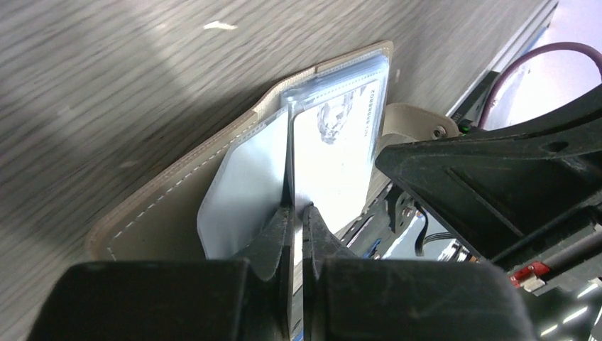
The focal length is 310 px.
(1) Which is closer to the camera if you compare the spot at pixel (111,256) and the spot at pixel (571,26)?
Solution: the spot at pixel (111,256)
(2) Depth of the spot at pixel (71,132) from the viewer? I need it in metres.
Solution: approximately 0.075 m
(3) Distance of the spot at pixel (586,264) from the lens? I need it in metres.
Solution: approximately 0.133 m
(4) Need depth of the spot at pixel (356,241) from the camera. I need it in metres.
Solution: approximately 0.259 m
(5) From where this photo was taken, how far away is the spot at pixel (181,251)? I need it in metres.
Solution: approximately 0.109 m
